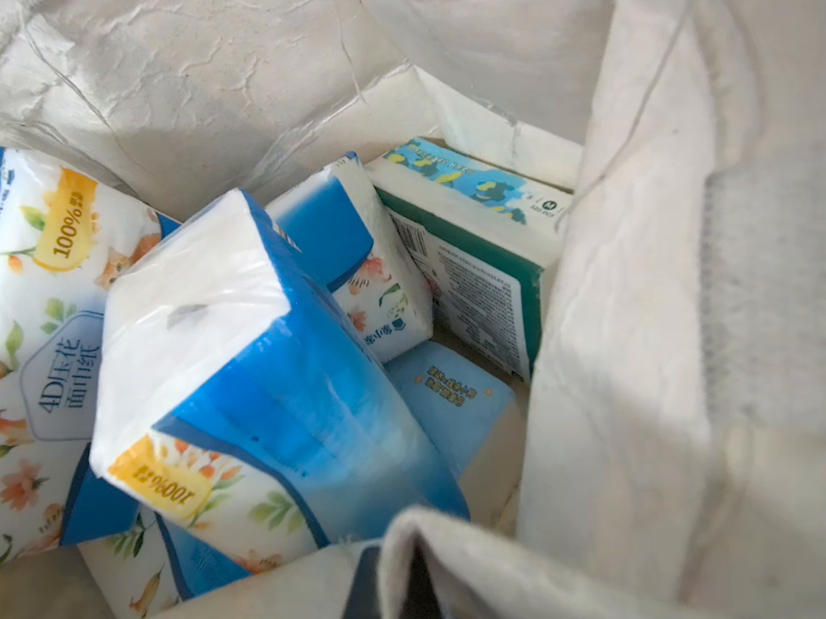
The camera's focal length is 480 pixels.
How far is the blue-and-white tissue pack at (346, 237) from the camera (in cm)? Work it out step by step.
Actual span: about 9.1 cm
Edges: (308, 178), (415, 344)
Span in the image = sqrt((415 - 308)^2 + (344 - 178)^2) = 197 px
Depth = focal length * actual span / span in the image = 480 * 9.1 / 197 = 22.2 cm
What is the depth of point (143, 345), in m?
0.14
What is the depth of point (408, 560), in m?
0.08
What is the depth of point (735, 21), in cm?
6.3
